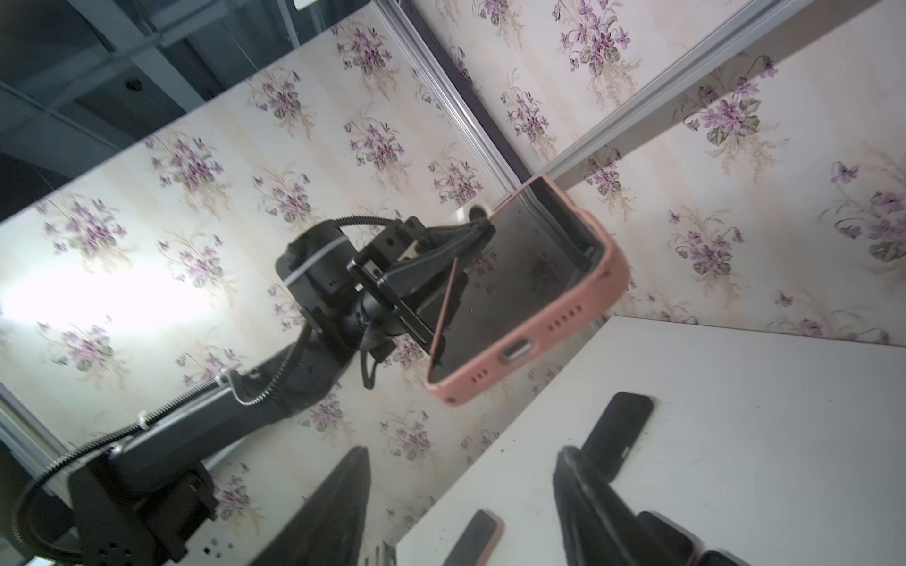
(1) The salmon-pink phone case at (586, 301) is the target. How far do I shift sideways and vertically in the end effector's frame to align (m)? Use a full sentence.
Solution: It's 0.035 m right and 0.045 m up in the gripper's frame.
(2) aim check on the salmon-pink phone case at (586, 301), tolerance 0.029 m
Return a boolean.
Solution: False
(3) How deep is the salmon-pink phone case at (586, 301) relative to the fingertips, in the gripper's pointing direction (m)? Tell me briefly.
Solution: Estimated 0.011 m.
